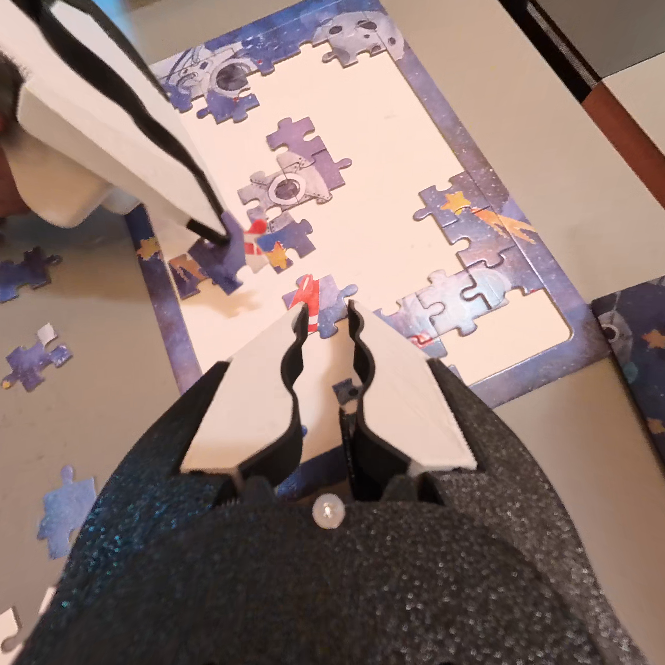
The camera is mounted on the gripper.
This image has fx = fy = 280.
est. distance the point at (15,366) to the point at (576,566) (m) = 0.25
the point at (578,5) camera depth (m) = 0.18
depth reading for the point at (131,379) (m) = 0.15
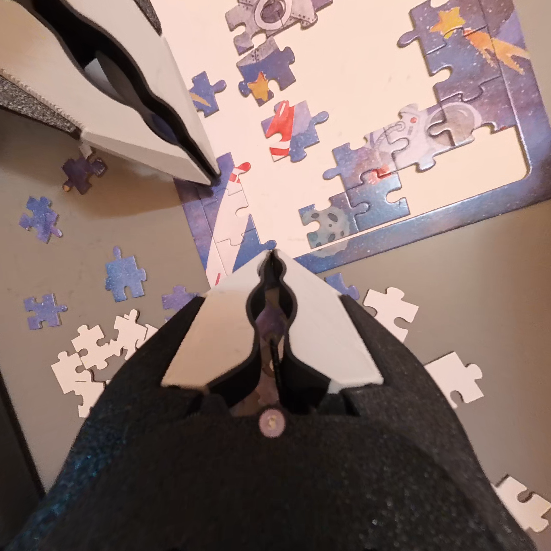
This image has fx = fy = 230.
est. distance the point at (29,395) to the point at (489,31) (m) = 0.42
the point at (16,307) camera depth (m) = 0.20
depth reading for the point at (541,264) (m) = 0.13
